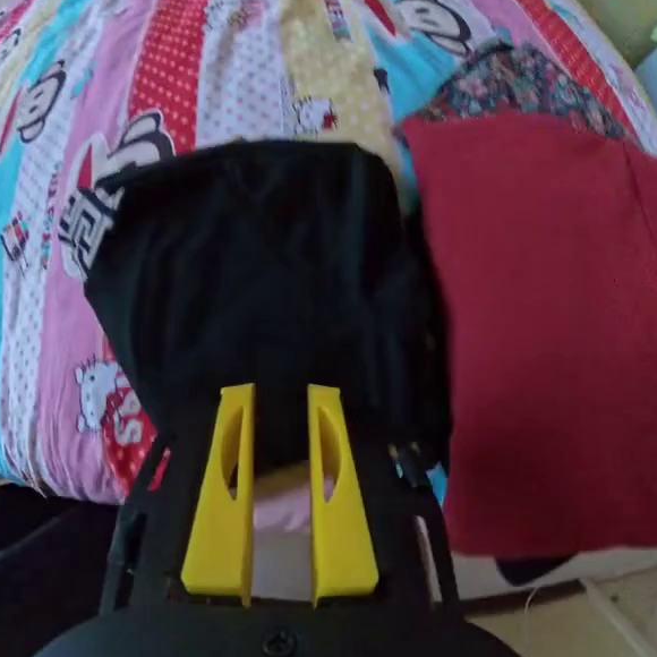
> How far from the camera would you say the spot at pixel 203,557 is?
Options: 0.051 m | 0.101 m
0.051 m
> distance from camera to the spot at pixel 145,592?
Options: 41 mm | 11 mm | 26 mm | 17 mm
41 mm
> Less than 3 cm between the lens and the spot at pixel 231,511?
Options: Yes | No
No
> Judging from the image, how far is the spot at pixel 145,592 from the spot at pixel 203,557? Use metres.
0.015 m
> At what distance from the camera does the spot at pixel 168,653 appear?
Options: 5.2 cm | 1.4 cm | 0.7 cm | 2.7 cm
2.7 cm
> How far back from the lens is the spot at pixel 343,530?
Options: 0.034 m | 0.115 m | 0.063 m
0.063 m
